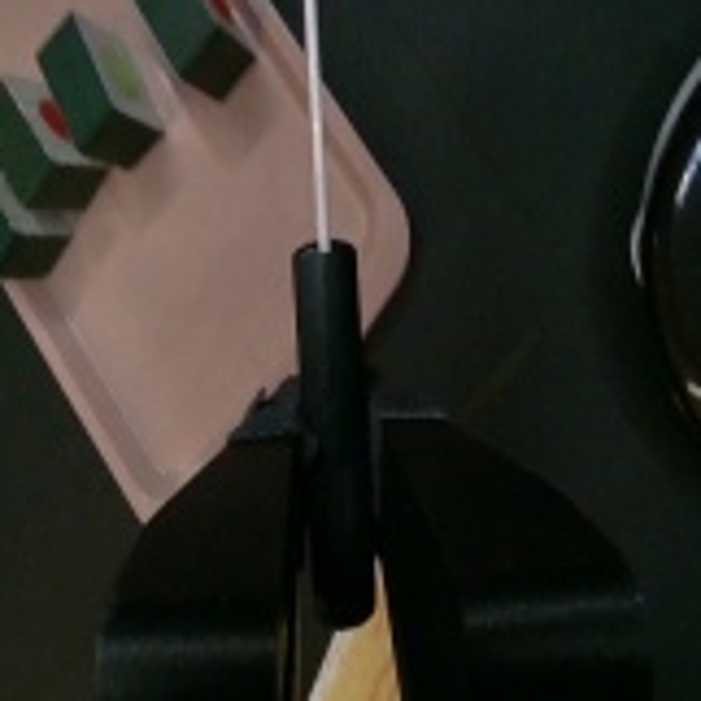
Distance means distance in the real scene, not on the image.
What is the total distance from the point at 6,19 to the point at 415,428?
0.285 meters

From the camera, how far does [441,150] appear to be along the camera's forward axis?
0.255 meters

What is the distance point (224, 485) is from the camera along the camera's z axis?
0.317ft

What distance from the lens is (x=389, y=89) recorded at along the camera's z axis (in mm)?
259

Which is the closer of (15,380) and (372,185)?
(372,185)

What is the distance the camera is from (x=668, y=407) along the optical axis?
0.239 meters

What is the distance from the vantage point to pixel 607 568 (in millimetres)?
78

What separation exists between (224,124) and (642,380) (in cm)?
17.4

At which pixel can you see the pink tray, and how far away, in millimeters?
(154, 180), 288 millimeters

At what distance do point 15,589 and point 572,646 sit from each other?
322 millimetres

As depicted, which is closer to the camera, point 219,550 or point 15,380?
point 219,550

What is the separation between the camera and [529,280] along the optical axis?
0.818ft

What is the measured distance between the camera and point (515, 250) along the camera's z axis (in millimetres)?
250

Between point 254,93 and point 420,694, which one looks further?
point 254,93

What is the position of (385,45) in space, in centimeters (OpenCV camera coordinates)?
(1.3, -8.7, 25.9)

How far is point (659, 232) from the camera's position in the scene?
0.206 m

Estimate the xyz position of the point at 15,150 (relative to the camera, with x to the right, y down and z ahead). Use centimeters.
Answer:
(-13.3, -6.0, 26.0)

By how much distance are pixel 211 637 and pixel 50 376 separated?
273mm
